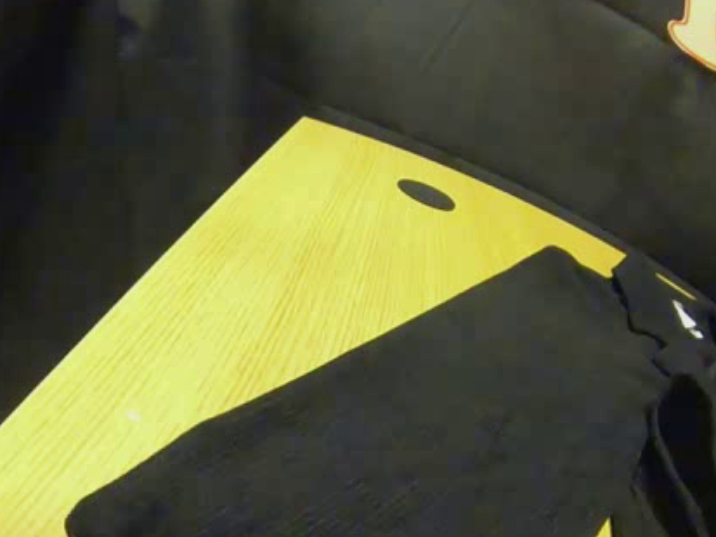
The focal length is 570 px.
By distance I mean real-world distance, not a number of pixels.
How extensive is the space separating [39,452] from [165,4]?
2.389 ft

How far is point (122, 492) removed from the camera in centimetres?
12.7

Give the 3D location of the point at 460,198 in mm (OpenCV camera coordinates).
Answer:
(102, -76, 523)

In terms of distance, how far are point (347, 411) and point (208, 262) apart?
10.7 cm

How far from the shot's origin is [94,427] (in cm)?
14.3

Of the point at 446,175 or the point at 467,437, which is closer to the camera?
the point at 467,437

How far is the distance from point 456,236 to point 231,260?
210 millimetres

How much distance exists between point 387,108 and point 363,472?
0.659 m

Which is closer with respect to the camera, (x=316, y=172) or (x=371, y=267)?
(x=371, y=267)

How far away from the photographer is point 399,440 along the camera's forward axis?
190mm

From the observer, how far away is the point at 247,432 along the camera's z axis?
0.544 feet

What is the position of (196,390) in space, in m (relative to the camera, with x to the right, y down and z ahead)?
(-0.053, 0.047, 0.174)

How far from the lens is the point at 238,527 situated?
13.3 centimetres

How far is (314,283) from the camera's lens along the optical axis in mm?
269

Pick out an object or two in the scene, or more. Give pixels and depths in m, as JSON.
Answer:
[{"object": "black sleeve", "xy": [392, 492], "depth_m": 0.167}, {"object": "wooden table", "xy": [219, 319], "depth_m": 0.214}]

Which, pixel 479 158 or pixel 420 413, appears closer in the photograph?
pixel 420 413

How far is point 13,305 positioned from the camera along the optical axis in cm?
49.0

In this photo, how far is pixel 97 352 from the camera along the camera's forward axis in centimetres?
17.1
